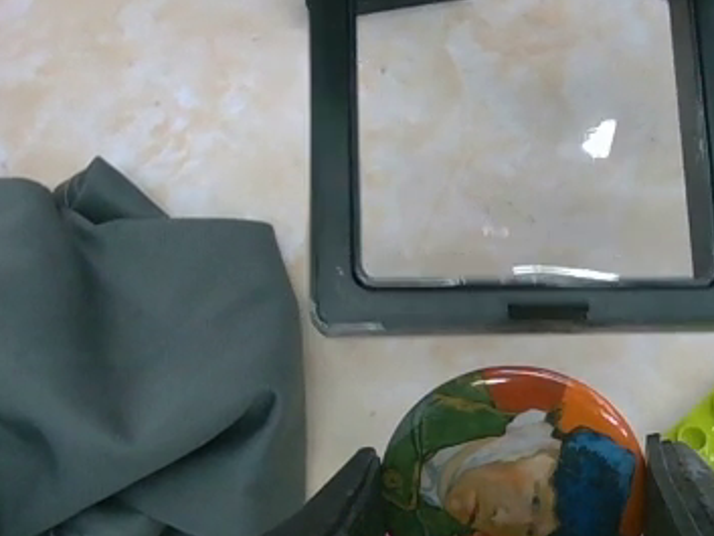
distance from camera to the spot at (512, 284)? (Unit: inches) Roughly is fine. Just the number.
5
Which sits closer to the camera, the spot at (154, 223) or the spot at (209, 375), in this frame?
spot at (209, 375)
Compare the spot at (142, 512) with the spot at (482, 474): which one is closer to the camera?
spot at (482, 474)
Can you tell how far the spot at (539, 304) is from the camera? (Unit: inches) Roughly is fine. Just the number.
5
